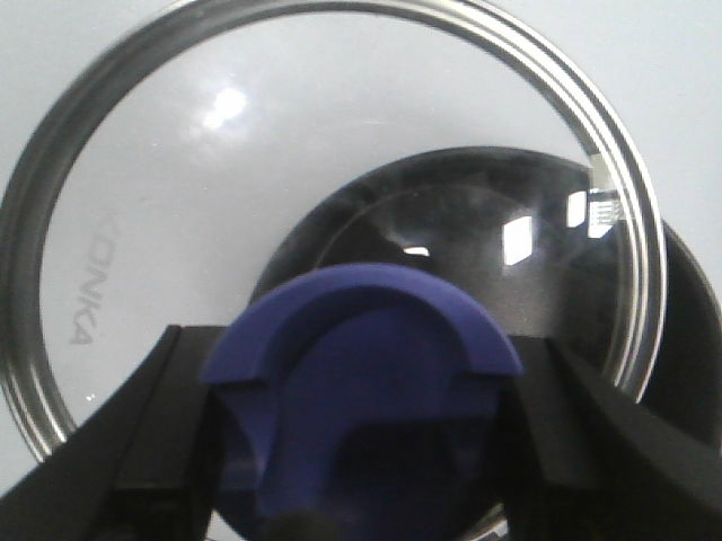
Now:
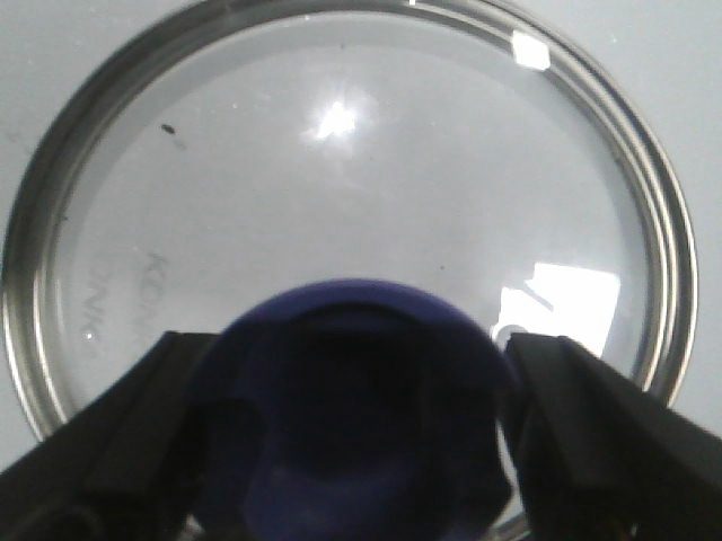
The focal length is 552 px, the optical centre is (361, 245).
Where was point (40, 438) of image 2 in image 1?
out of view
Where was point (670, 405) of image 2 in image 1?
hidden
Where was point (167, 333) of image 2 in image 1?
on the gripper
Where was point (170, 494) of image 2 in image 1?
on the gripper
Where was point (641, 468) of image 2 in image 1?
on the gripper
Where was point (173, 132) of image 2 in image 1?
out of view
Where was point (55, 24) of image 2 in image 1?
out of view
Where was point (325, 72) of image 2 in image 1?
out of view
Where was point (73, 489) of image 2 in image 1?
on the gripper
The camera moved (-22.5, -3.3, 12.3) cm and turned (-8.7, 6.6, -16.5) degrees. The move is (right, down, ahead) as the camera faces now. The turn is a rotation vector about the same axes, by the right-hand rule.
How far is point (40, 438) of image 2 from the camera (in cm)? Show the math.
Same point in image 1: out of view, so can't triangulate
Depth by eye ≈ 15.2 cm
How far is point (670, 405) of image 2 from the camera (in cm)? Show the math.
Same point in image 1: hidden, so can't triangulate
Depth by eye ≈ 15.4 cm
